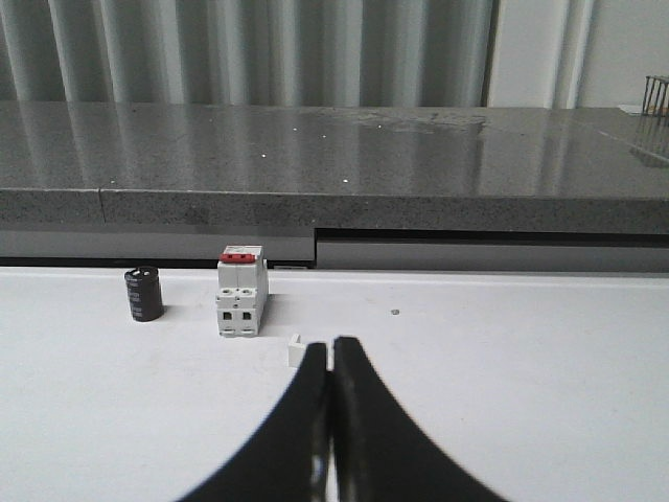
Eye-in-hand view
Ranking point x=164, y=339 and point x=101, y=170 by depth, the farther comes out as point x=101, y=170.
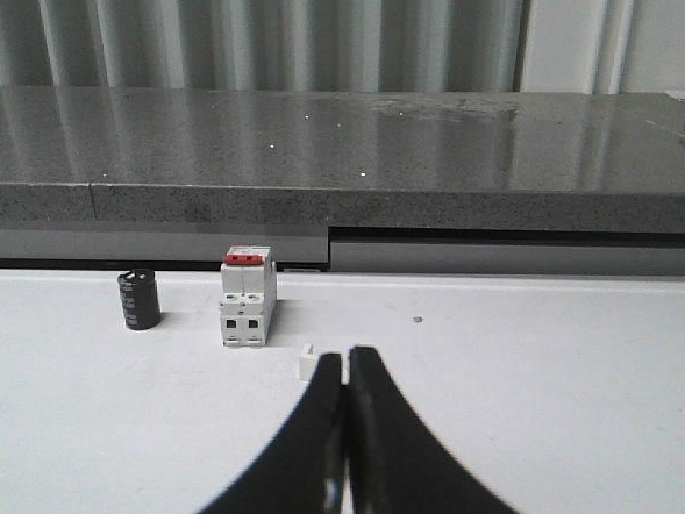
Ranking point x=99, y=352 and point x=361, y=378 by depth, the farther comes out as point x=99, y=352.
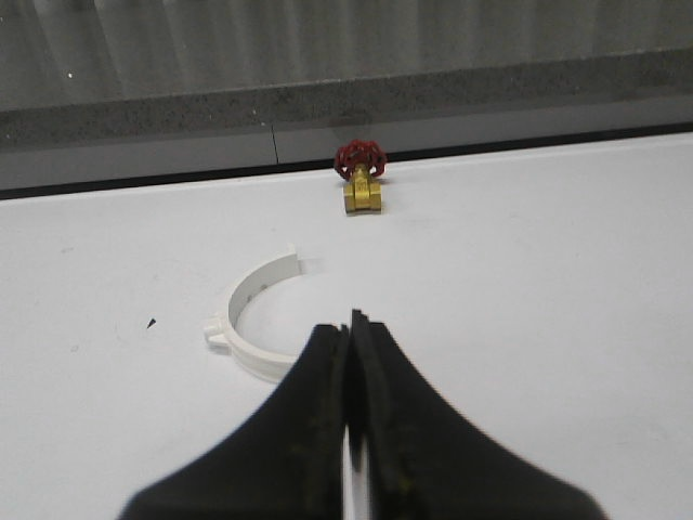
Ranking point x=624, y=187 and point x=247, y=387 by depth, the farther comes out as point x=624, y=187.
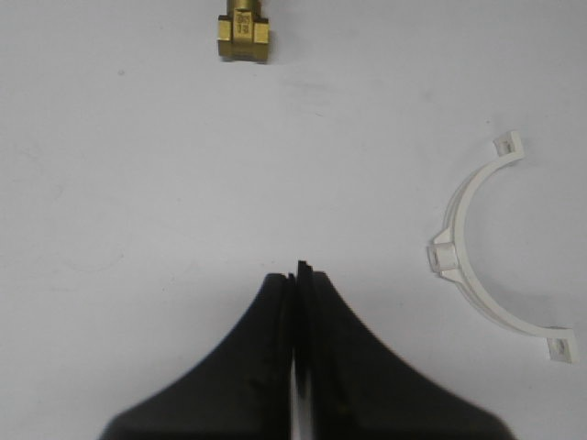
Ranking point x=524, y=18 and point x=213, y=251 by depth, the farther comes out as point x=524, y=18.
